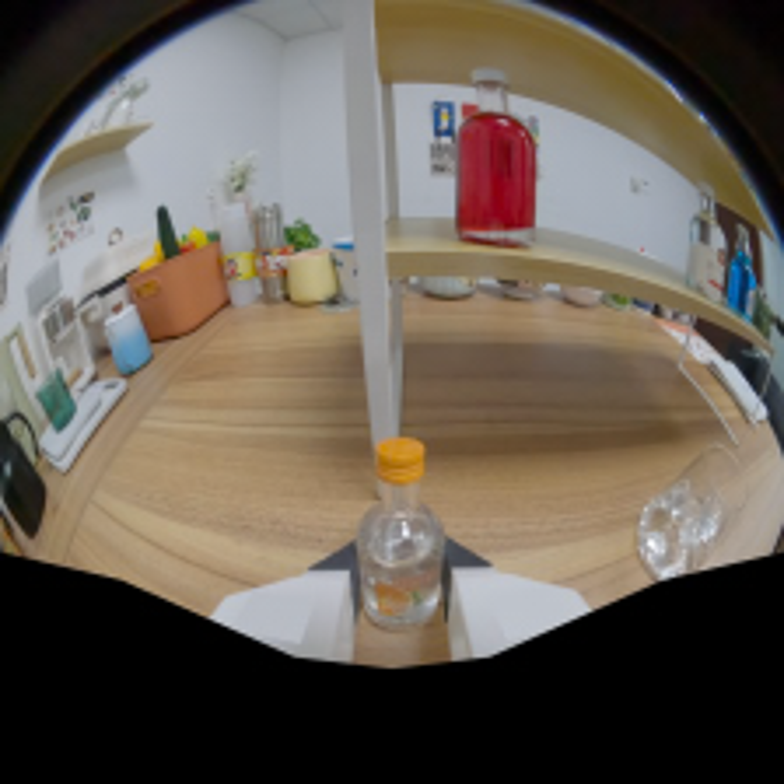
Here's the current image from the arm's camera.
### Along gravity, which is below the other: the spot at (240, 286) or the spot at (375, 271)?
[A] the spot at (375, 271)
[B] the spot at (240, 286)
[B]

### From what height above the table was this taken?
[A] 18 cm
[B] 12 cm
[A]

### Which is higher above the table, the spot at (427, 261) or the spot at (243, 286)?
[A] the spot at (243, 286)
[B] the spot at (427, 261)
[B]

